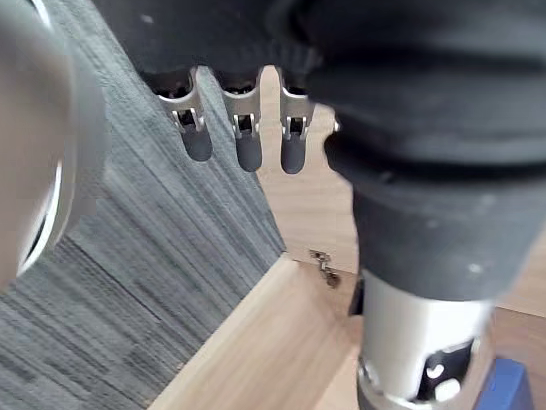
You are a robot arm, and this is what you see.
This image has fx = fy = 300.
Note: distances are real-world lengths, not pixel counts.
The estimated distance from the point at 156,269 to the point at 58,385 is 0.241m.
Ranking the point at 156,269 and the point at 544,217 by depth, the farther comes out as the point at 156,269.
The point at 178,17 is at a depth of 0.068m.
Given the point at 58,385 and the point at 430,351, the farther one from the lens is the point at 58,385.
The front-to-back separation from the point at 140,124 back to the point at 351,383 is 0.174m.
